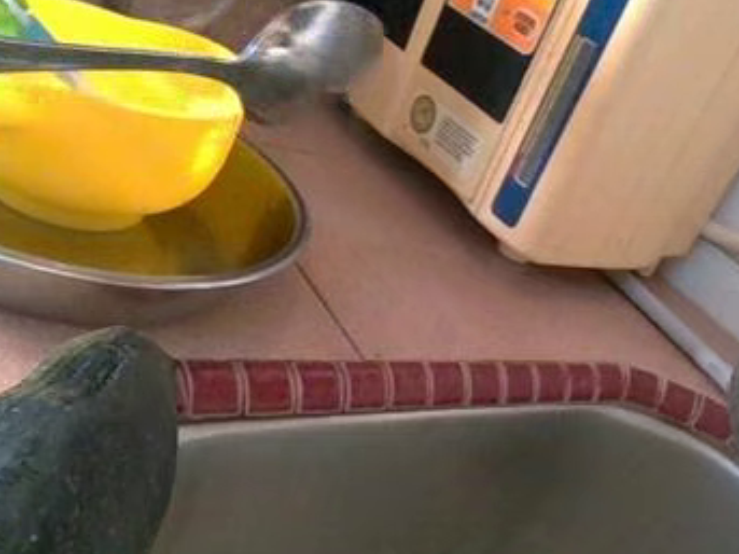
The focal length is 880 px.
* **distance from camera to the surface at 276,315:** 0.320 m
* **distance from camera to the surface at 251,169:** 0.349 m
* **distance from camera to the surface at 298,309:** 0.329 m
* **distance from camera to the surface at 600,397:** 0.379 m
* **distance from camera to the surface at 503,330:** 0.380 m
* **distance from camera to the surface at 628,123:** 0.377 m
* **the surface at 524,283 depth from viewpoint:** 0.429 m
